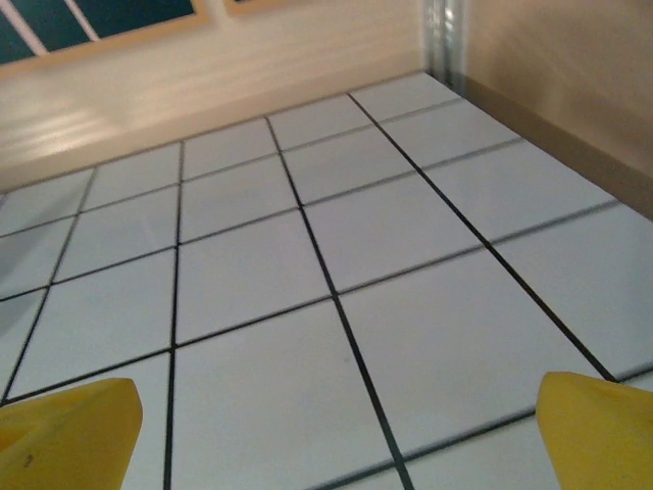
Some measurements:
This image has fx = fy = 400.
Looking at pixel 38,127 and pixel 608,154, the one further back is pixel 38,127.
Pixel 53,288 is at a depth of twelve inches.
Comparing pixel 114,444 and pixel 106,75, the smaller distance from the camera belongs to pixel 114,444.
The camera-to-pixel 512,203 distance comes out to eleven inches.
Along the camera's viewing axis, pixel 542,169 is twelve inches out.
